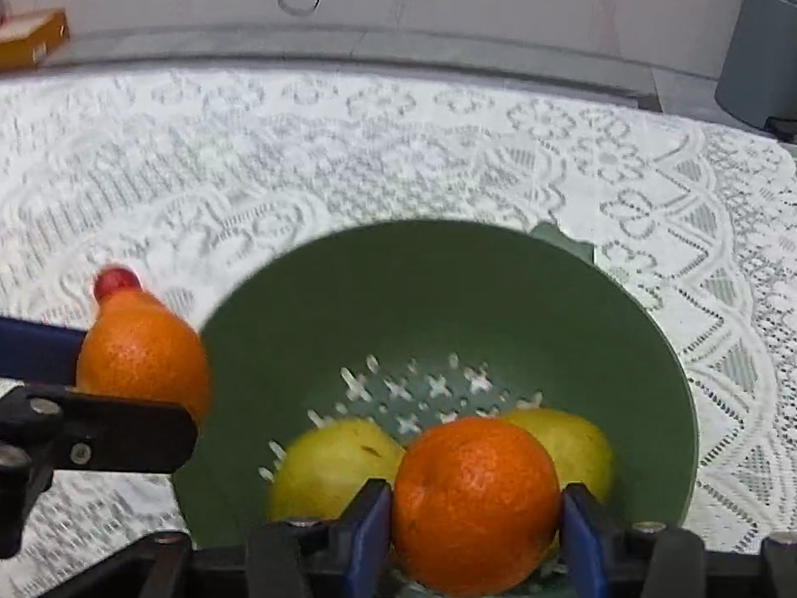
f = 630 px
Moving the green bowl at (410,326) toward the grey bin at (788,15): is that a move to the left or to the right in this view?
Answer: Right
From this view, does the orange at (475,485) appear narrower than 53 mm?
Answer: Yes
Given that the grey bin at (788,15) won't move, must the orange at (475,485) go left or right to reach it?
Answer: Right
